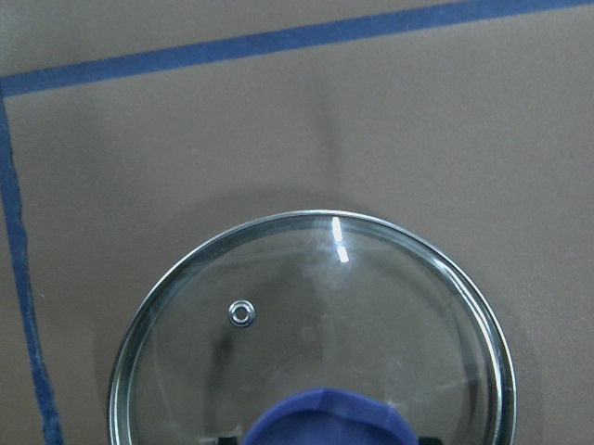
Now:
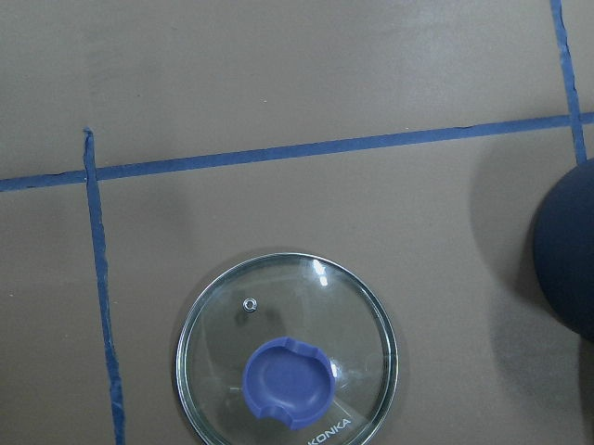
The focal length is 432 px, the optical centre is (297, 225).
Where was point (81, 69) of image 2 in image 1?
out of view
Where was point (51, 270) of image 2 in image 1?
out of view
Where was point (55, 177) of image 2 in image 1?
out of view
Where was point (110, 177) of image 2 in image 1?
[24, 91]
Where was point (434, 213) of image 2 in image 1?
[578, 137]
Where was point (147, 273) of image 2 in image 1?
[89, 247]
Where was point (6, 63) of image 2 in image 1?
out of view
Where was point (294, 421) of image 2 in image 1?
out of view
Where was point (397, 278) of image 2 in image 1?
[510, 252]
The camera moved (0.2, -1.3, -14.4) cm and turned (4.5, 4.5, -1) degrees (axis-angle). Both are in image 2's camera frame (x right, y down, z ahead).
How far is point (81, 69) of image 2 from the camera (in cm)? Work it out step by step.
In image 1: out of view, so can't triangulate
Depth ≈ 34.6 cm
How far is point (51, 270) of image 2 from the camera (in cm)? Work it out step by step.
In image 1: out of view, so can't triangulate
Depth ≈ 33.9 cm
